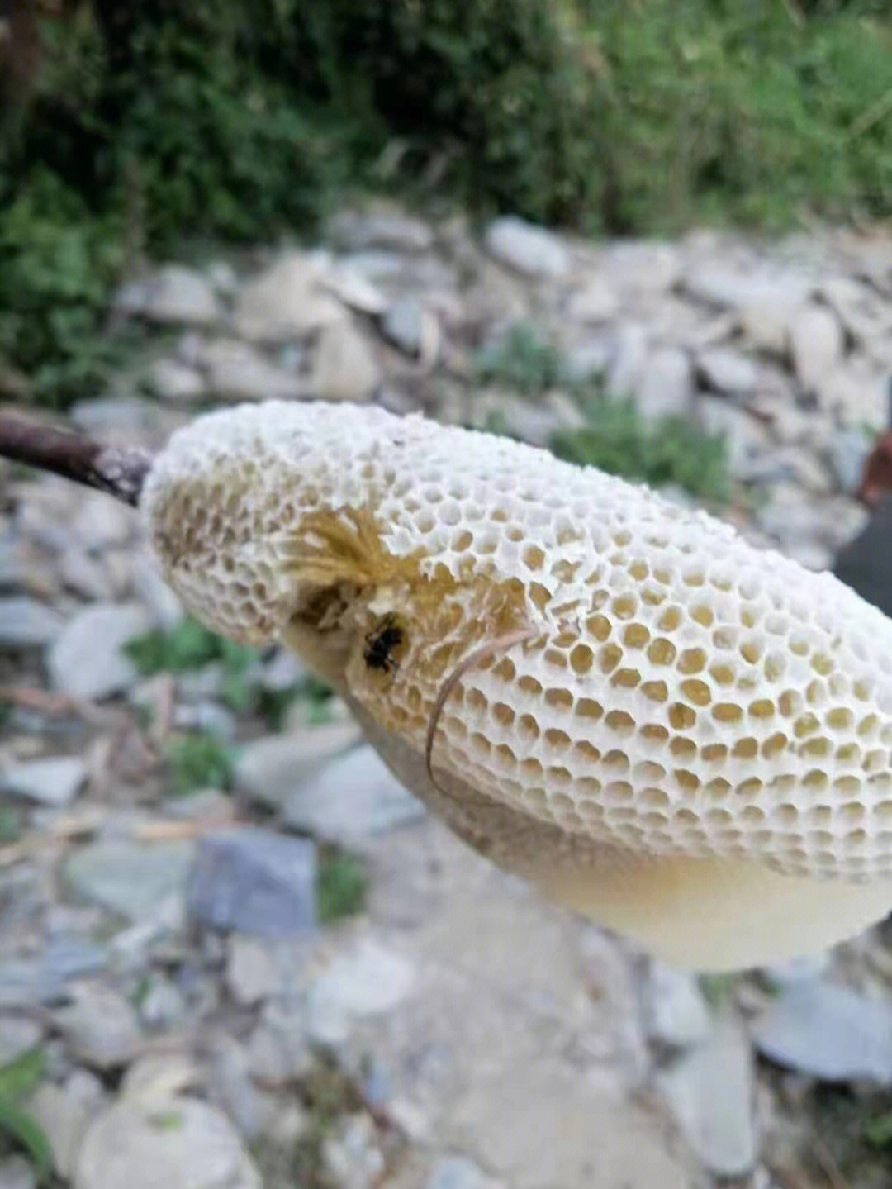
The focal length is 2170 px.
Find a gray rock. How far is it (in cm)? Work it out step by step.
Location: (716, 1099)
Endpoints: (716, 1021), (723, 1176)
Span in the image = √((723 − 716)² + (1176 − 1021)²) = 155 px
Actual span ≈ 14.0 cm
Distance from the camera = focal length × actual span ÷ span in the image = 2170 × 14.0 ÷ 155 = 196.0 cm
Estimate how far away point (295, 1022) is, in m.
1.893
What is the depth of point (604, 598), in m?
1.077
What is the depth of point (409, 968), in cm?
196.7
